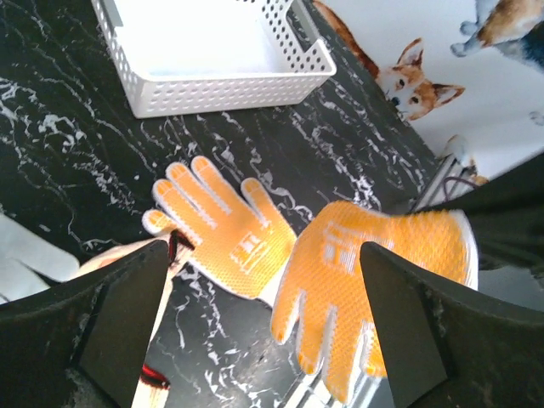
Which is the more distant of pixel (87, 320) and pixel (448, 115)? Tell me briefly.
That would be pixel (448, 115).
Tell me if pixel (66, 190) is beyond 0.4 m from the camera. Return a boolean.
false
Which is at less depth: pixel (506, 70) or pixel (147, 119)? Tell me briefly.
Pixel (147, 119), I think.
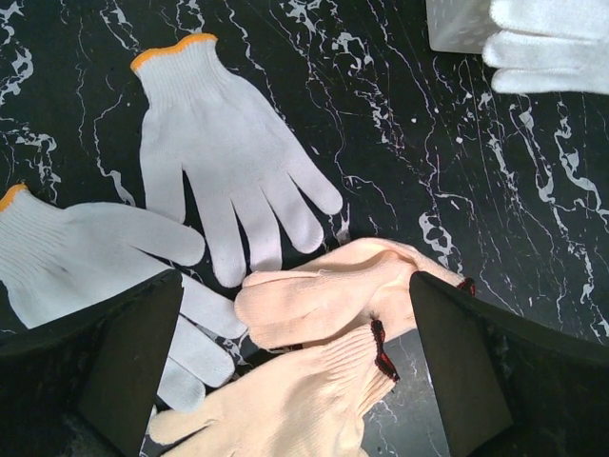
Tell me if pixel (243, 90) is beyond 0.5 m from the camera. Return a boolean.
false
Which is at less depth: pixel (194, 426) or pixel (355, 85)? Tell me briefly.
Pixel (194, 426), I think.
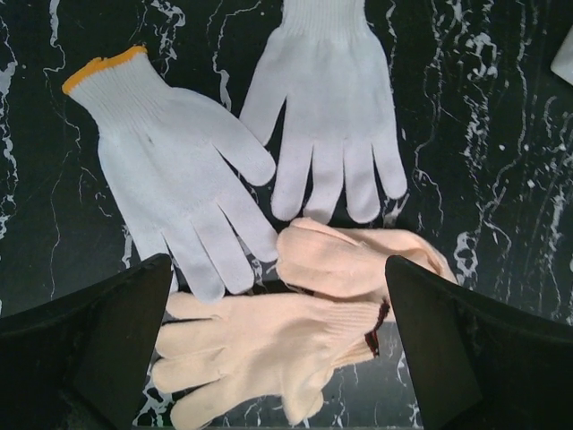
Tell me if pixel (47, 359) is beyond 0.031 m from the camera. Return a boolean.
true
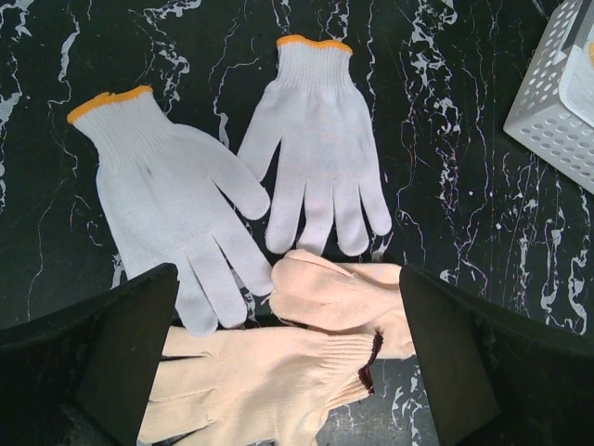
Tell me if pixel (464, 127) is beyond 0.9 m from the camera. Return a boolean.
false
